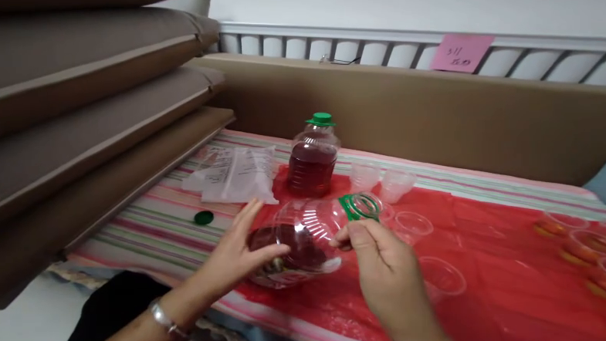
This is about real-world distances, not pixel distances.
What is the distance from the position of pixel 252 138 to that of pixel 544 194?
93.3cm

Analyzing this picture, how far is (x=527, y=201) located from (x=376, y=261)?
0.744 metres

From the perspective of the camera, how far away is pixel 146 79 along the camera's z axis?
0.477 metres

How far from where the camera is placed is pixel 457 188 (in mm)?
743

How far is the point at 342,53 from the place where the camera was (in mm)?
863

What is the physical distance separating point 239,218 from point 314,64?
2.479 feet

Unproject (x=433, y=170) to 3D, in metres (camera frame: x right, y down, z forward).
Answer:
(0.426, -0.006, 0.845)

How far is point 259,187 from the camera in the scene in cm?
60.1

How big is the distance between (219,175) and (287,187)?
0.193m

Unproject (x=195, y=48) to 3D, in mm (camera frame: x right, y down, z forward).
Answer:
(-267, -397, 529)

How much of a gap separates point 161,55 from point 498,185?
3.333 feet

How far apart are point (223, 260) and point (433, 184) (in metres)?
0.653

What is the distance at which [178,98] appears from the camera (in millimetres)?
599

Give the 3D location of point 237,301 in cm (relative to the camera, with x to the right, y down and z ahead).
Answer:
(-10.8, 27.8, 42.5)

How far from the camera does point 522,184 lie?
84.2 centimetres

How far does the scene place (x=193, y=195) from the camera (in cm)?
60.3

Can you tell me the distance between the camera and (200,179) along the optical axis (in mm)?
650

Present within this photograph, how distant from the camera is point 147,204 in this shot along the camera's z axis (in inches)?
22.51
